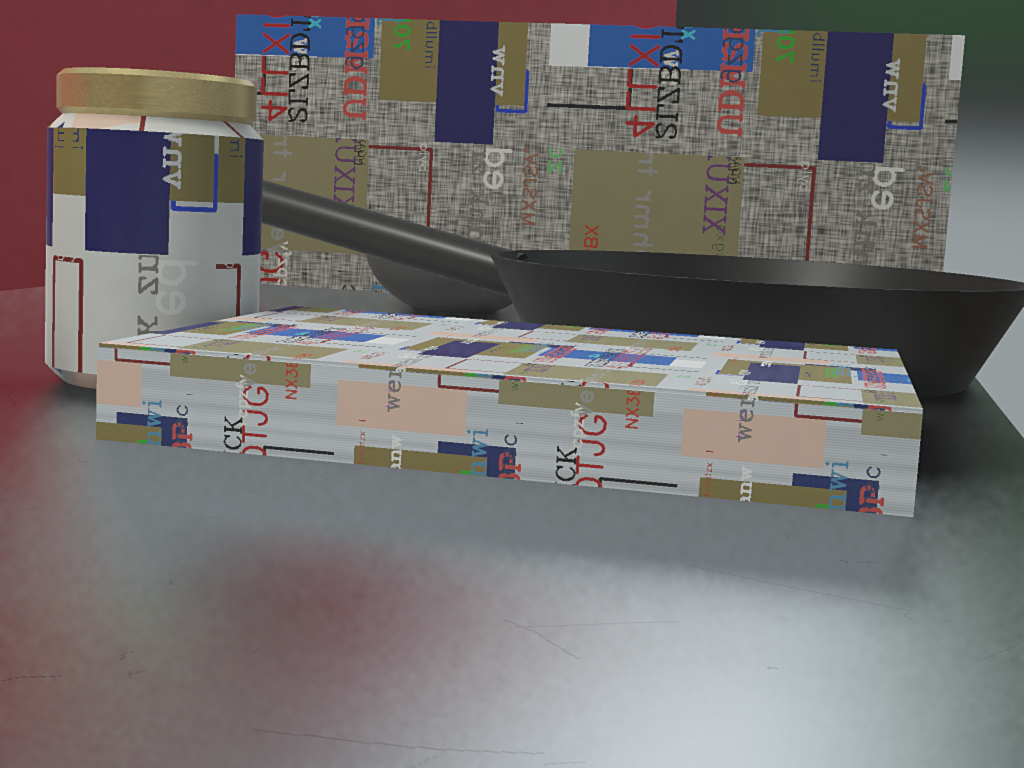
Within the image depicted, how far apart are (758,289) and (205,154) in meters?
0.205

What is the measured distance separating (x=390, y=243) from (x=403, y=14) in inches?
155.22

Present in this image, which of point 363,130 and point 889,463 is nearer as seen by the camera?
point 889,463

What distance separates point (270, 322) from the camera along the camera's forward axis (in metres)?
0.482

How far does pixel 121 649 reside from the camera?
0.755 feet

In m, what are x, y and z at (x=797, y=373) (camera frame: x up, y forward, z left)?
(0.003, 0.417, -0.082)

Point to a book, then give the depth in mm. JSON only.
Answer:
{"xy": [528, 404], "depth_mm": 377}

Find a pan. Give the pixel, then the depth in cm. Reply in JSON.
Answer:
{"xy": [895, 319], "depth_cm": 55.1}

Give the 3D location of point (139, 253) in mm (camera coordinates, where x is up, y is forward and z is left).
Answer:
(43, 481, 123)

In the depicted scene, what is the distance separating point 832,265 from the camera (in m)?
0.757

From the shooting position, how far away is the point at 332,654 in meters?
0.233

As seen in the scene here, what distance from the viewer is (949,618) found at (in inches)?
10.72

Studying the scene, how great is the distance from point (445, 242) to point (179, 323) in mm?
240

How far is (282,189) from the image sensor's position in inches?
29.43

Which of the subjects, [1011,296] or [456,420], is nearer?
[456,420]

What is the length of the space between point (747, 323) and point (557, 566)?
0.274 m

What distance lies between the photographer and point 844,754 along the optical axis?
0.202 meters

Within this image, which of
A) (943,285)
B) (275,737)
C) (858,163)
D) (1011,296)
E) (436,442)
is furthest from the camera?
(858,163)

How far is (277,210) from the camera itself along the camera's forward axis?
743mm
